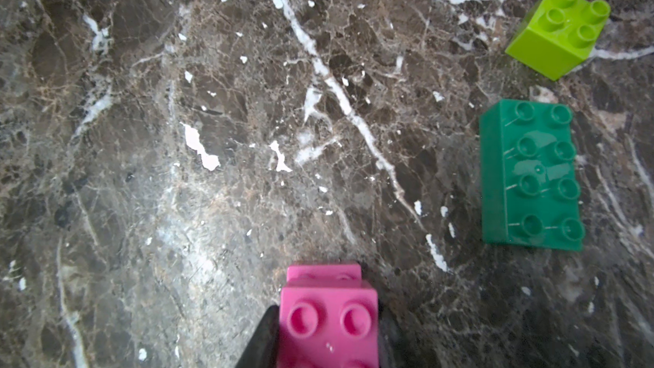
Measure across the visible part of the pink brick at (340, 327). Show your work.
Physical span ≈ 3.1 cm
Edge pixels: (279, 327), (377, 327)
Span in the image = 377 − 279 = 98 px
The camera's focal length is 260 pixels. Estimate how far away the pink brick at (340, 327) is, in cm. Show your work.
Depth = focal length × physical span / span in the image = 260 × 3.1 / 98 = 8.2 cm
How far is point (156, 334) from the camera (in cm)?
12.2
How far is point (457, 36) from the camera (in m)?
0.154
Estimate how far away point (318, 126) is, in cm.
14.3
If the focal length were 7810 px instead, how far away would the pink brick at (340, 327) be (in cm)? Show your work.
Depth = focal length × physical span / span in the image = 7810 × 3.1 / 98 = 247.1 cm
